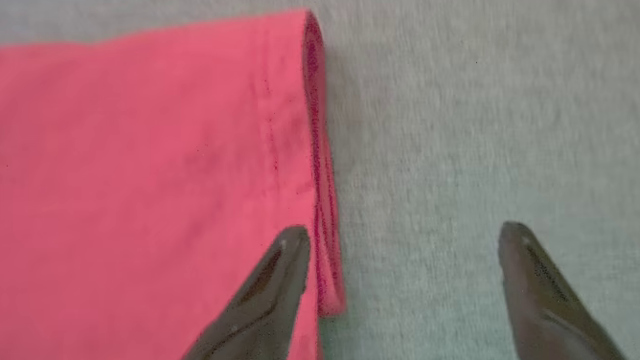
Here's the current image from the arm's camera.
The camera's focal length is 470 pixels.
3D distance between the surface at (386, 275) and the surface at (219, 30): 97mm.
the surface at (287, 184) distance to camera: 148mm.
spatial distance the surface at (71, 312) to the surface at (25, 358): 19mm.
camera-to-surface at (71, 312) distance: 153mm.
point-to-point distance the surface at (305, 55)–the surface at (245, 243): 61mm.
